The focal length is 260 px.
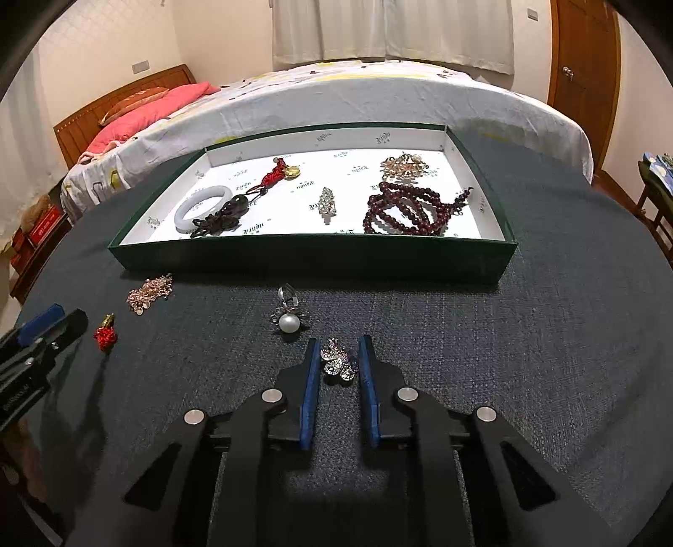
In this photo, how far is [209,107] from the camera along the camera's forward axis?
0.520 metres

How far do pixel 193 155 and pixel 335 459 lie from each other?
2.036 feet

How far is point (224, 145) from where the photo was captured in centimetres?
29.6

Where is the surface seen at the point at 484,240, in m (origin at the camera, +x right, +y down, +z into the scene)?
(0.077, -0.022, 0.121)

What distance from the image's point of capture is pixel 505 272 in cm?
14.9

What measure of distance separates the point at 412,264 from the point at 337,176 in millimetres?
147

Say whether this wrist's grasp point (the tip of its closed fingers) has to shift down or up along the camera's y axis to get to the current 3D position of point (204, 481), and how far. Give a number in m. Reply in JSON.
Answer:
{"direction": "down", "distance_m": 0.017}

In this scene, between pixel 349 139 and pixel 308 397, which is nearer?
pixel 308 397

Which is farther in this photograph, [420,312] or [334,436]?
[420,312]

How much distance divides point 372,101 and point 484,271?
0.423 meters

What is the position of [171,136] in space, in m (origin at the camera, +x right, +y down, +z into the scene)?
(-0.457, -0.395, 0.503)

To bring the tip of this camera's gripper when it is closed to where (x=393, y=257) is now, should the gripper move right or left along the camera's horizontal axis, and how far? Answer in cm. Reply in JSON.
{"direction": "right", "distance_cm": 2.8}

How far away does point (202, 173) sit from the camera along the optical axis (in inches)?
11.91

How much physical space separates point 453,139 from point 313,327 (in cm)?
24.0

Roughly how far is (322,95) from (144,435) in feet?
1.821

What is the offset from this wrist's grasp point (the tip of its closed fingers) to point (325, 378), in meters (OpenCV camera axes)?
(-0.008, 0.011, -0.007)

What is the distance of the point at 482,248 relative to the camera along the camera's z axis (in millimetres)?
124

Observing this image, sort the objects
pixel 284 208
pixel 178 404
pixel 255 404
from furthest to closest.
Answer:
pixel 284 208
pixel 178 404
pixel 255 404

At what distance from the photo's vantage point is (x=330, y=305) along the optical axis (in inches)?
5.88

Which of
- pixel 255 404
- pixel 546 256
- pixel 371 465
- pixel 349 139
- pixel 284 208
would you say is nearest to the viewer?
pixel 255 404

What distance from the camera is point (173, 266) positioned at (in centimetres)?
17.5

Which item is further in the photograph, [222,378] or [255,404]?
[222,378]

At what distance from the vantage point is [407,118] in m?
0.400

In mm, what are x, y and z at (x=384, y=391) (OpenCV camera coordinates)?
(15, 37, 82)

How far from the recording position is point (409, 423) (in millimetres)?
68

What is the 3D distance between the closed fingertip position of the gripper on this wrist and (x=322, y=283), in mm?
49

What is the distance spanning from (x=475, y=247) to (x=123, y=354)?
0.811 feet
